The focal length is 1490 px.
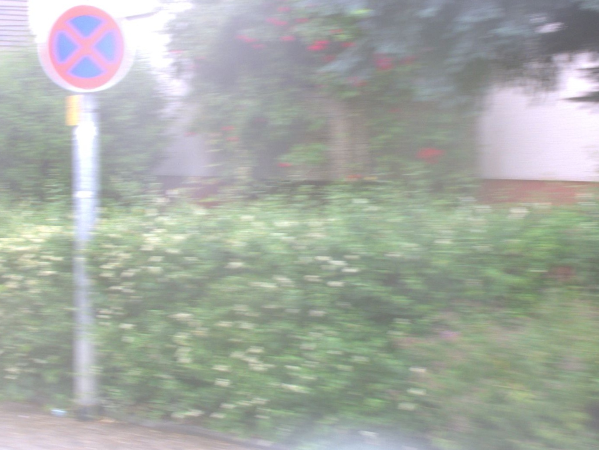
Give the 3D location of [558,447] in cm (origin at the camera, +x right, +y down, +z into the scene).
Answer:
(118, 101, 683)

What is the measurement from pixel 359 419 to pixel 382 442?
0.18m

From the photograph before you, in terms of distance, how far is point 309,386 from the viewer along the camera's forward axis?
26.9ft

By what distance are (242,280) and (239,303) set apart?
0.45 feet

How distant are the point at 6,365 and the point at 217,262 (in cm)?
318

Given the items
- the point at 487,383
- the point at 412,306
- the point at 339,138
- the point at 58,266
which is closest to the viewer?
the point at 487,383

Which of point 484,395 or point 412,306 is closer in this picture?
point 484,395

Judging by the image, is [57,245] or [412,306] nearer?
[412,306]

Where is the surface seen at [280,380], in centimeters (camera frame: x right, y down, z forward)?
(-11, 89, 856)

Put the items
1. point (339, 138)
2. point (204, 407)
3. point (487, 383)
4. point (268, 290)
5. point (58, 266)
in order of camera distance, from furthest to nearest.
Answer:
point (339, 138), point (58, 266), point (204, 407), point (268, 290), point (487, 383)

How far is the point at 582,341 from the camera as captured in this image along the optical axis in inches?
269

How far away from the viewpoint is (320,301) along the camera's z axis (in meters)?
8.18

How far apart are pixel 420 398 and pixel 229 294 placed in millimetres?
1613

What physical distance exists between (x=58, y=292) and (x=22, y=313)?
82cm

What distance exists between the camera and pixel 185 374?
31.2 feet

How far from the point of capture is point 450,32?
10001 mm

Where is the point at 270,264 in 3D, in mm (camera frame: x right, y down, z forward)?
(-164, 221, 8430)

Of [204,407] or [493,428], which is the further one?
[204,407]

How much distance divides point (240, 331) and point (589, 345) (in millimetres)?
2553

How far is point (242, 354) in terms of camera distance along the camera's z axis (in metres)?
9.12

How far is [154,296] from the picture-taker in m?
9.64

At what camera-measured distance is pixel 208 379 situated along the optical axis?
30.1ft

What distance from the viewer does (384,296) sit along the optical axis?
25.1 ft
